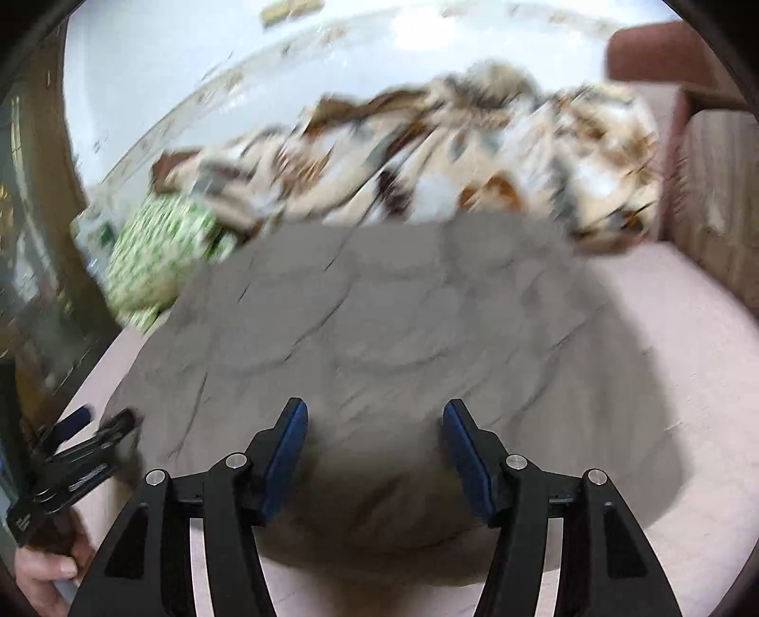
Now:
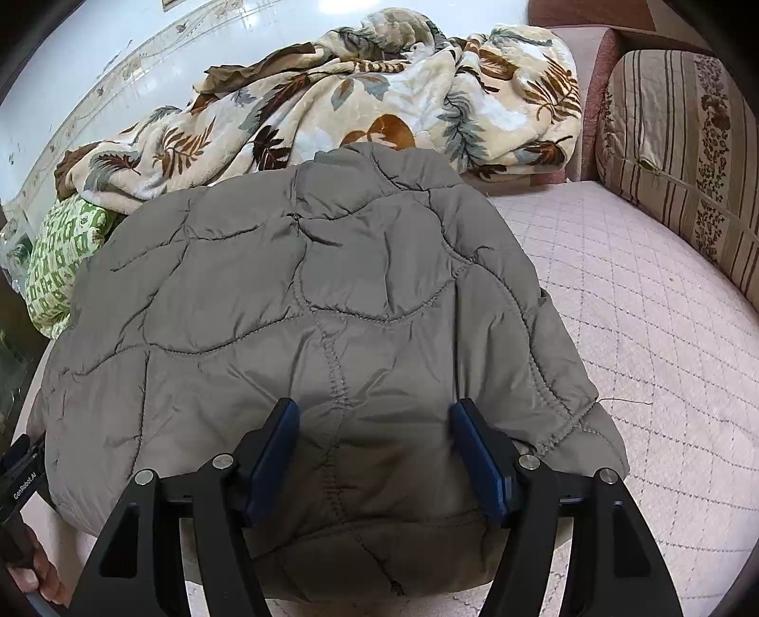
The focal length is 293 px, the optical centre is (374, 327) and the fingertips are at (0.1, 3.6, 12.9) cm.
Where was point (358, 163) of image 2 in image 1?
[499, 226]
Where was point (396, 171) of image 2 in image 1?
[529, 237]
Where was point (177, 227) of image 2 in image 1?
[331, 260]
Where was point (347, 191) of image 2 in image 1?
[495, 249]
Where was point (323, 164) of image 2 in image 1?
[469, 223]
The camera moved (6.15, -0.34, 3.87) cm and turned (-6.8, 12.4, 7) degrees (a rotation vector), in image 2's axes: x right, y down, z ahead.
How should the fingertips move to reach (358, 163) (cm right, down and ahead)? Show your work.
Same point in image 1: (499, 226)
Lens distortion: too large to triangulate
Depth by eye ≈ 20.6 cm
Right of the camera ≈ -1.3 cm
Down from the camera ≈ -13.0 cm
Offset = (right, down, depth) - fingertips = (-1.3, -13.0, 20.6) - (0.1, 3.6, 12.9) = (-1.4, -16.6, 7.7) cm
Between the fingers? no
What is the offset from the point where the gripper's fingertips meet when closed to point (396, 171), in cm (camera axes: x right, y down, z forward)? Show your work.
Same point in image 1: (529, 237)
Lens distortion: too large to triangulate
Depth by eye ≈ 20.5 cm
Right of the camera ≈ 1.7 cm
Down from the camera ≈ -12.1 cm
Offset = (right, down, depth) - fingertips = (1.7, -12.1, 20.5) - (0.1, 3.6, 12.9) = (1.6, -15.7, 7.6) cm
Between the fingers? no
